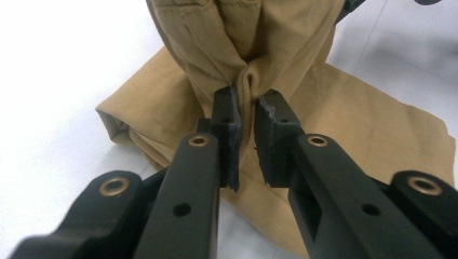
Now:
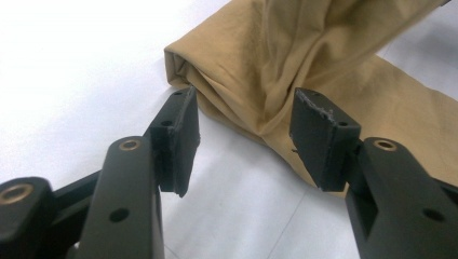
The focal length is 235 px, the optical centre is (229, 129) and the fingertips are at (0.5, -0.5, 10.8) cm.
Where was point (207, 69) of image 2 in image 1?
[144, 129]
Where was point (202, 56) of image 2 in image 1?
[137, 114]
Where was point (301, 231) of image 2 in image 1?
out of view
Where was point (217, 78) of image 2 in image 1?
[156, 137]
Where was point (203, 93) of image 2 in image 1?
[147, 153]
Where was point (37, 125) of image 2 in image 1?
out of view
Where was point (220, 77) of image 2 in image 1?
[160, 135]
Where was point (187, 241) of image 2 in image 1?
out of view
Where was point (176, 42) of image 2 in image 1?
[107, 101]
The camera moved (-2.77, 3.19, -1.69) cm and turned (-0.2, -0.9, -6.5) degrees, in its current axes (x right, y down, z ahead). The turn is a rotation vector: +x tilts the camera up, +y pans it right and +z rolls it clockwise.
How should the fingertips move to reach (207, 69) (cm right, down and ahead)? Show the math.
In image 1: (144, 129)
Lens distortion: small
Without the rotation = (144, 129) rotated by (0.2, 0.9, 6.5) degrees = (149, 119)
Parallax in x = 149 - 207 = -58 px
Pixels from centre = 149 - 229 = -80 px
Depth = (focal length * move right - pixels from centre * move ahead) / parallax = (235 * (-2.77) - (-80) * (-1.69)) / (-58) = (-650.95 - 135.2) / (-58) = -786.15 / (-58) = 13.6 cm
Right of the camera = (x - centre x) * depth / focal length = (207 - 229) * 13.6 / 235 = -1.3 cm
Down from the camera = (y - centre y) * depth / focal length = (69 - 129) * 13.6 / 235 = -3.5 cm
From the fingertips = (right, down, depth) - fingertips = (-1.3, -3.5, 13.6) - (0.5, -0.5, 10.8) = (-1.8, -3.0, 2.8) cm
Would the fingertips close on that exact spot? no
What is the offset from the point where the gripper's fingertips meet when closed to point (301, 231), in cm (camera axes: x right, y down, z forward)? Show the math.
In image 1: out of view, so can't triangulate
Depth ≈ 13.9 cm
Right of the camera = (x - centre x) * depth / focal length = (301 - 229) * 13.9 / 235 = 4.3 cm
Down from the camera = (y - centre y) * depth / focal length = (231 - 129) * 13.9 / 235 = 6.0 cm
From the fingertips = (right, down, depth) - fingertips = (4.3, 6.0, 13.9) - (0.5, -0.5, 10.8) = (3.8, 6.5, 3.1) cm
Would the fingertips close on that exact spot? no
